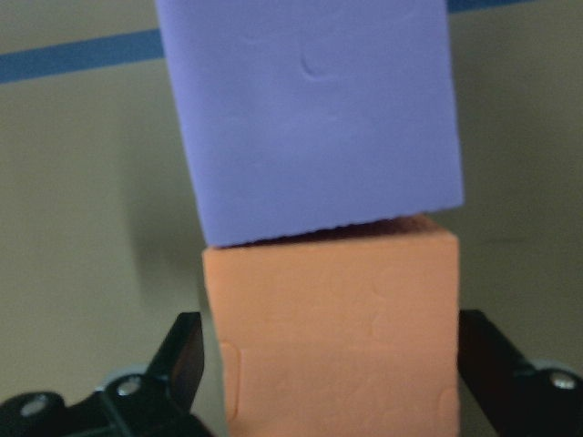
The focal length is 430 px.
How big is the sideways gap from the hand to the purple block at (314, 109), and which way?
It comes to 0.7 cm to the left.
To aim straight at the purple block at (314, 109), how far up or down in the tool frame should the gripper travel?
7.4 cm up.
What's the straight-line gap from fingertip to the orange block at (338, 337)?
Something like 5.8 cm.
